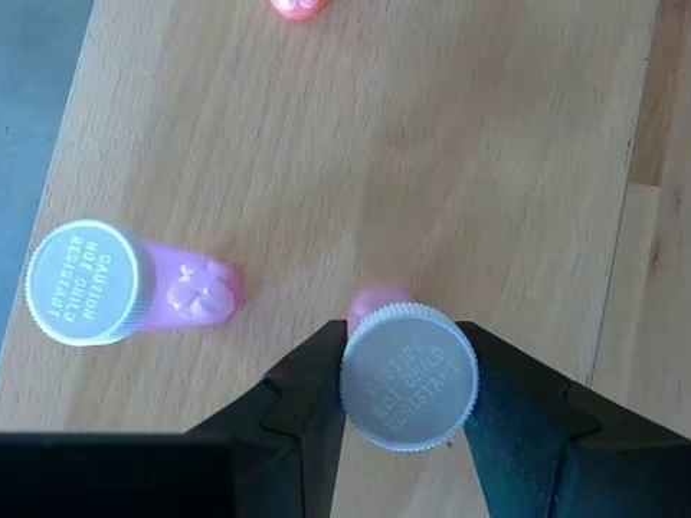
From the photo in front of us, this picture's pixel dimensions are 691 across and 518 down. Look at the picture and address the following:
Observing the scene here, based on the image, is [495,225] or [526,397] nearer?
[526,397]

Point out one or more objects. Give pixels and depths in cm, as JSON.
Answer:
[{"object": "pink medicine bottle", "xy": [406, 377], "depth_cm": 8.5}]

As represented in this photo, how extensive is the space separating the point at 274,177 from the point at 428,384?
97 mm

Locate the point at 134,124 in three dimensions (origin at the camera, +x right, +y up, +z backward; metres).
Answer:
(-0.075, 0.048, -0.169)

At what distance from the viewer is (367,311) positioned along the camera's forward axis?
0.149 metres

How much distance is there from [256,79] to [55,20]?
4.993 ft

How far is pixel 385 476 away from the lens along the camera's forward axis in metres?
0.144

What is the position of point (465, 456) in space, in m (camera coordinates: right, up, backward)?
(0.037, -0.061, -0.141)

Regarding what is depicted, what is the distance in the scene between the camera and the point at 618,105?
0.142 meters

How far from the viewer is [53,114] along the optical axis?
4.261 feet

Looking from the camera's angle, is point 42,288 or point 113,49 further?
point 113,49

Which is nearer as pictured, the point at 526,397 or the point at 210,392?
the point at 526,397

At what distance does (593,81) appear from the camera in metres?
0.144

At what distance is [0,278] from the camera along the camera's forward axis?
128.6 centimetres

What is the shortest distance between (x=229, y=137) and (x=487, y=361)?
0.389 ft

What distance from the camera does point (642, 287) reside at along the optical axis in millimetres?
270

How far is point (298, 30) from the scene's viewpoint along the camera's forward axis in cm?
16.1

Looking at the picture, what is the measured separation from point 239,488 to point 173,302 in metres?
0.089
